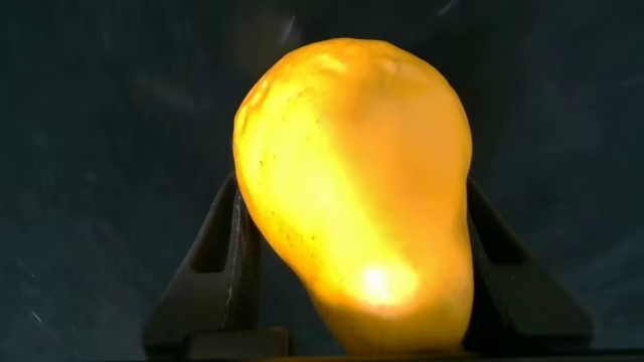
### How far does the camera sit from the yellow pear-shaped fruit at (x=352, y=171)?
~6.8 cm.

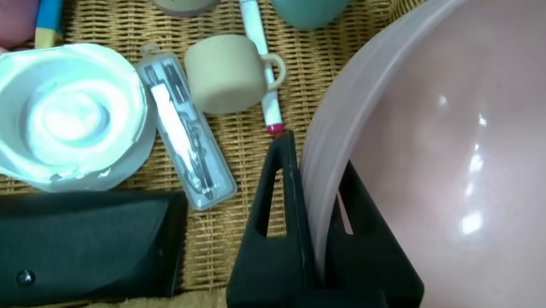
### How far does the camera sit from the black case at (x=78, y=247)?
~18.9 cm.

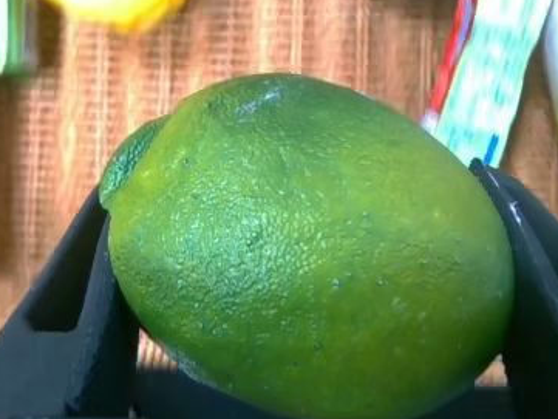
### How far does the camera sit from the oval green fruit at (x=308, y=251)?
~7.9 cm.

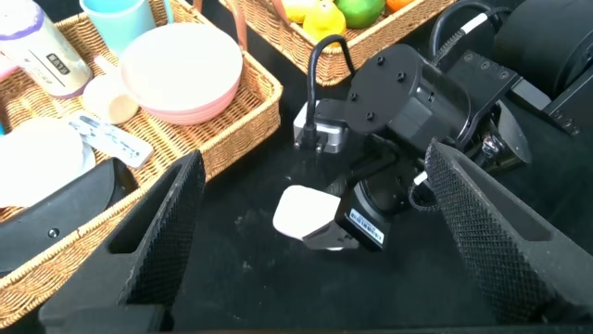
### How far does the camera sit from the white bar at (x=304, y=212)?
~33.1 cm.

